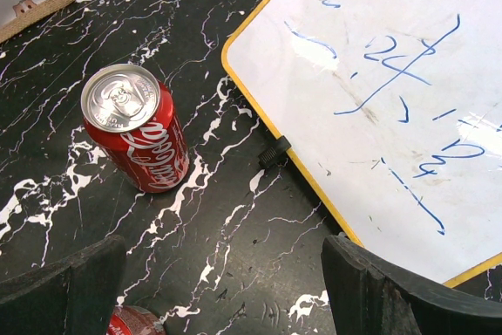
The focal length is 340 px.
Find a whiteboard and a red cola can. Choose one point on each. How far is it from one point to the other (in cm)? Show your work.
Whiteboard: pixel (390, 90), depth ≈ 27.6 cm
Red cola can: pixel (131, 119), depth ≈ 22.8 cm
Gap in the image plane ≈ 19.7 cm
Depth gap = 27.6 - 22.8 = 4.8 cm
Total distance = sqrt(gap in the image plane^2 + depth gap^2) = sqrt(19.7^2 + 4.8^2) = 20.3 cm
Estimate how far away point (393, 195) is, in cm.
27.9
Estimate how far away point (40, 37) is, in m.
0.38
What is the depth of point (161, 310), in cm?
30.2
